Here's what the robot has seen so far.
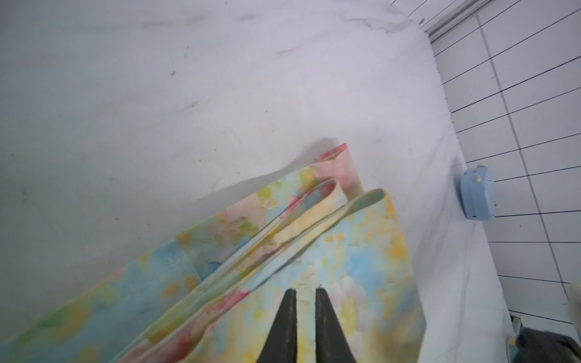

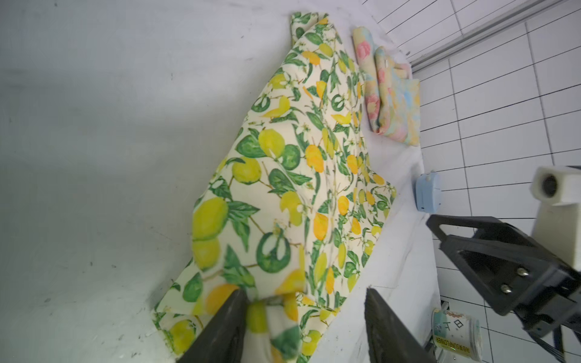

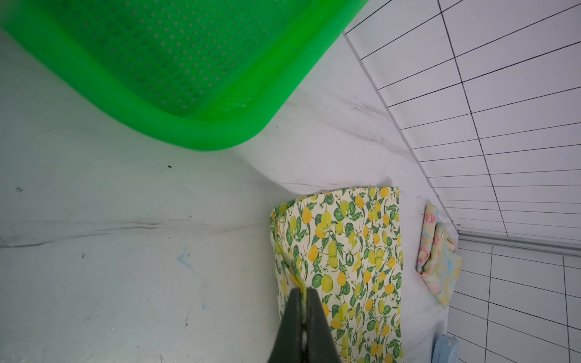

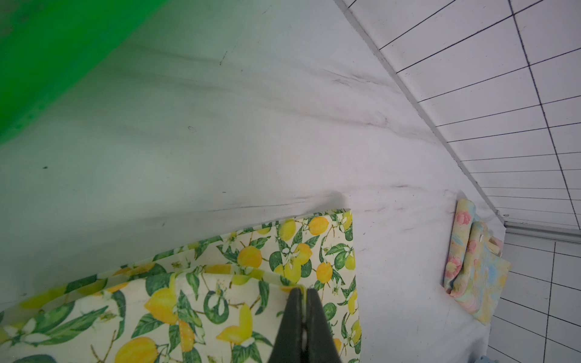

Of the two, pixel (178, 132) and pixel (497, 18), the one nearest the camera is pixel (178, 132).
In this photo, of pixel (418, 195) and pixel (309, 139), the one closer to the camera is pixel (309, 139).
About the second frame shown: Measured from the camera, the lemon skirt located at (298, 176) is 14.9cm away.
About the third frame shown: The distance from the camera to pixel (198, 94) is 19.4cm.
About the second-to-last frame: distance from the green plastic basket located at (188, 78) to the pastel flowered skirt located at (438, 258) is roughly 66.7cm
